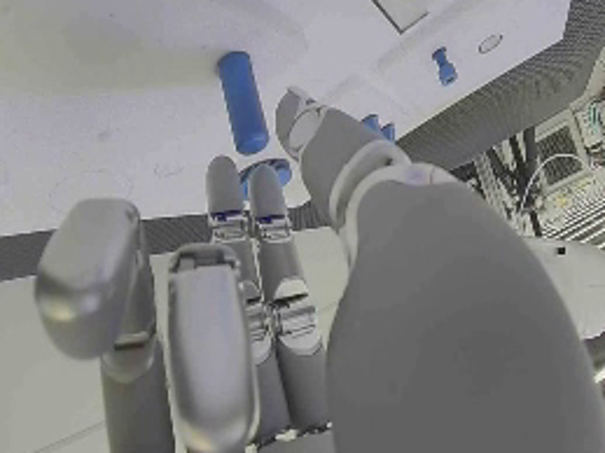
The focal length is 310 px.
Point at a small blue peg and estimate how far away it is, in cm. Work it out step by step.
Location: (241, 103)
Edges: (231, 51), (254, 154)
Size in pixels = √((254 - 231)² + (154 - 51)²) = 106 px
Real size ≈ 4.5 cm
Depth = focal length · real size / size in pixels = 310 · 4.5 / 106 = 13.2 cm
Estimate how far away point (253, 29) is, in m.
0.13
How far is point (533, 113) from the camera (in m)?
0.50
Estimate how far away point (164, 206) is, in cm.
26.6
